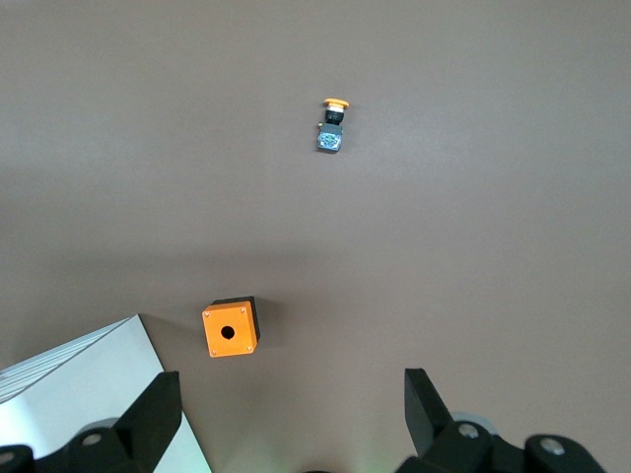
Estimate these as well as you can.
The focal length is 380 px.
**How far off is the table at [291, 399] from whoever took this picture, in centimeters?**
68

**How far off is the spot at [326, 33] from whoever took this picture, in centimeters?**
59

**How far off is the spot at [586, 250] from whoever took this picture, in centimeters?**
62

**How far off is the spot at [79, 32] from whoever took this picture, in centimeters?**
61

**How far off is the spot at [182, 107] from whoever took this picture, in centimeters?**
62

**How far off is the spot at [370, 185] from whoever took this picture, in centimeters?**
62

